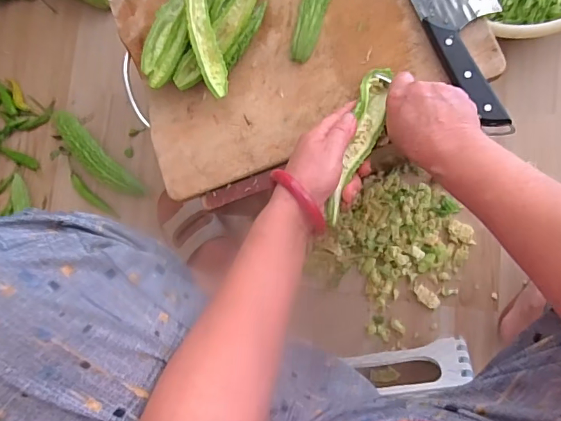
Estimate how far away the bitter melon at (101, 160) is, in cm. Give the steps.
Edge pixels: (53, 112), (136, 196)
Actual span ~ 20.5 cm
Span in pixels = sqrt((136 - 53)**2 + (196 - 112)**2) = 118 px
Focal length ~ 450 px
Distance = focal length * actual span / span in pixels = 450 * 20.5 / 118 = 78.2 cm
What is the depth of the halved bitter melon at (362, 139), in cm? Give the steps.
Edge pixels: (377, 69), (333, 226)
Actual span ~ 16.4 cm
Span in pixels = sqrt((377 - 333)**2 + (226 - 69)**2) = 163 px
Distance = focal length * actual span / span in pixels = 450 * 16.4 / 163 = 45.3 cm
